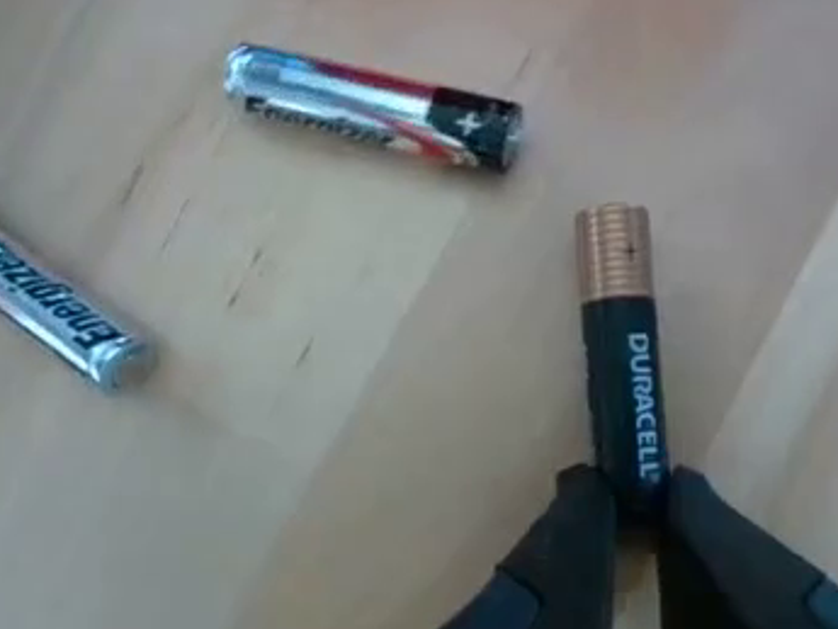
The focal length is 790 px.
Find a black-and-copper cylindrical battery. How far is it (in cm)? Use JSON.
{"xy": [620, 350], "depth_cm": 9.3}
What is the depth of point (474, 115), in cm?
9.7
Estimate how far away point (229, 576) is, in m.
0.10
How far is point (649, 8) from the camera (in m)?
0.10
